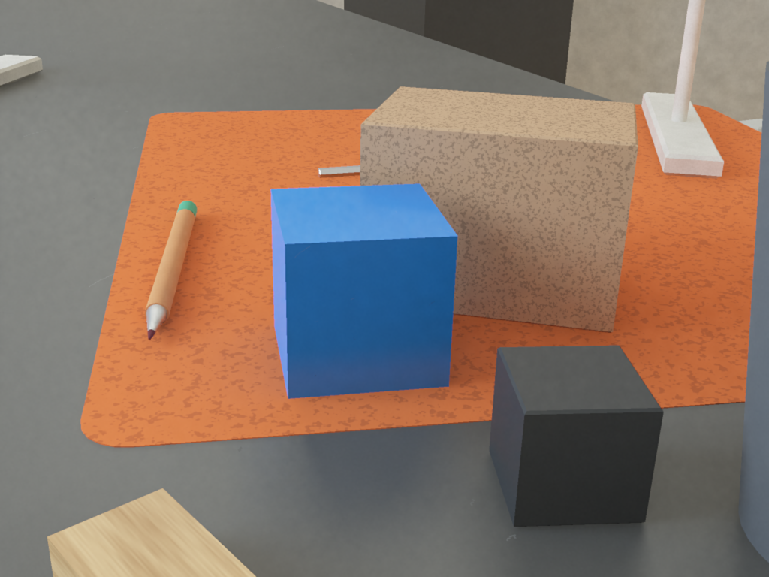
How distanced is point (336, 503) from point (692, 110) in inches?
17.52

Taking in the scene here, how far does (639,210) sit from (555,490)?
0.832ft

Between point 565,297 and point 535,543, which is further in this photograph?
point 565,297

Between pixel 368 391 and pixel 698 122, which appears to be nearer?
pixel 368 391

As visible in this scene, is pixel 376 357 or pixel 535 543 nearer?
pixel 535 543

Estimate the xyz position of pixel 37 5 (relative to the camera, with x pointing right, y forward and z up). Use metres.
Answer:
(-0.387, 1.048, 0.315)

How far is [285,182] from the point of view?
1.571 feet

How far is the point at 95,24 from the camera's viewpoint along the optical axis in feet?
3.070

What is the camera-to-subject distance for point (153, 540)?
200mm

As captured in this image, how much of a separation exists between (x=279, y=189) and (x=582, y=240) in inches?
4.05

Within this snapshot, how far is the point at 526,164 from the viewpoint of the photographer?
0.312m

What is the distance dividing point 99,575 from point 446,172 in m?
0.180

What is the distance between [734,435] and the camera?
27.1 cm

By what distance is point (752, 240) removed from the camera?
417 millimetres

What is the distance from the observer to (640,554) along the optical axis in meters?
0.223

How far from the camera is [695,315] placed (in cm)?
34.5

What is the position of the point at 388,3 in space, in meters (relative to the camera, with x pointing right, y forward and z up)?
(0.011, 2.493, 0.756)

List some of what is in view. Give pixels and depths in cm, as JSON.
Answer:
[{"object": "cube", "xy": [573, 436], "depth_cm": 22.1}, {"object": "pen", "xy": [170, 268], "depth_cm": 35.2}]
